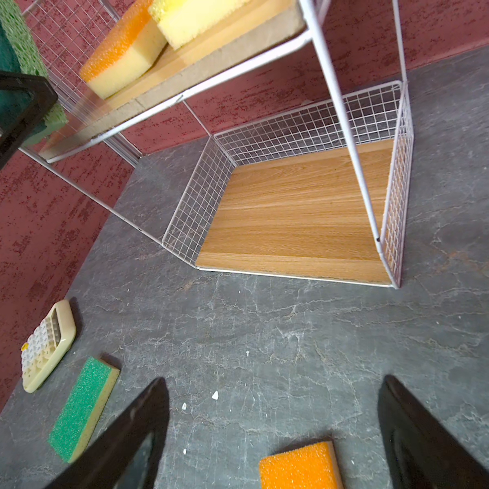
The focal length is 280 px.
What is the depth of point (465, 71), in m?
0.367
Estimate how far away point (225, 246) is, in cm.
42.0
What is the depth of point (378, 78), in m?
0.470
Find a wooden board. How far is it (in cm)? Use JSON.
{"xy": [291, 221], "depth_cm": 37.8}
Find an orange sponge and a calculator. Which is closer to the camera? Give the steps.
Orange sponge: at (305, 467), depth ≈ 23.2 cm
Calculator: at (47, 345), depth ≈ 52.4 cm
Depths: 23.2 < 52.4
Closer to the camera: orange sponge
